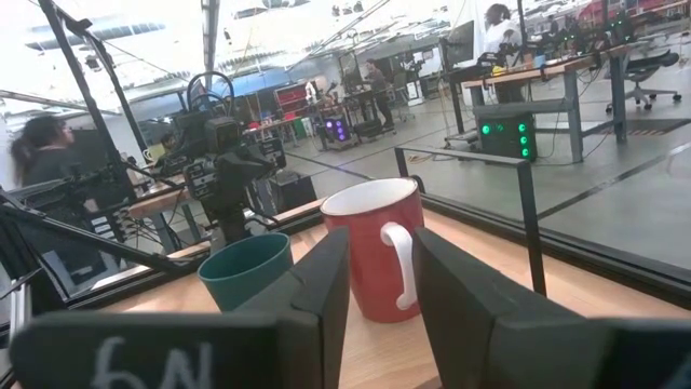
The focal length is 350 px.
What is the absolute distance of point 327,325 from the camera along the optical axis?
6.4cm

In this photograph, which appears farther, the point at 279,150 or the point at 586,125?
the point at 586,125

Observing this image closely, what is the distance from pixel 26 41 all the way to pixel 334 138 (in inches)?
145.52

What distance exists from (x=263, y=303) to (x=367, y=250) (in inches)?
9.47

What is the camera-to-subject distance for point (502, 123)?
353.3cm

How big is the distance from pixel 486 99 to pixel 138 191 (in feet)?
11.38

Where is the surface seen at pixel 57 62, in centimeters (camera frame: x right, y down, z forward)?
(-316.6, -146.1, 382.4)

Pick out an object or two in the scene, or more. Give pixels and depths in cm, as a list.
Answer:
- mug (371, 249): 29.8 cm
- table (486, 286): 6.9 cm

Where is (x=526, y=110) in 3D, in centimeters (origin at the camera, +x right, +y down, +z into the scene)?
(173.3, -80.5, 333.6)

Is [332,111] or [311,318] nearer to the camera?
[311,318]

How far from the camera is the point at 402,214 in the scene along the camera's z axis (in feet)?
0.99

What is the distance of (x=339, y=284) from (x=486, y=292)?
0.03 meters

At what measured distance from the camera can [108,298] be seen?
66.9cm

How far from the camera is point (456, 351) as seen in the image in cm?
7.5

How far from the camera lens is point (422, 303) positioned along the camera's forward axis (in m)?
0.10

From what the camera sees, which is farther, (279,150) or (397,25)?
(397,25)

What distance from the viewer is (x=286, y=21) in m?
4.94

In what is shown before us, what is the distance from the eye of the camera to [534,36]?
3432 millimetres
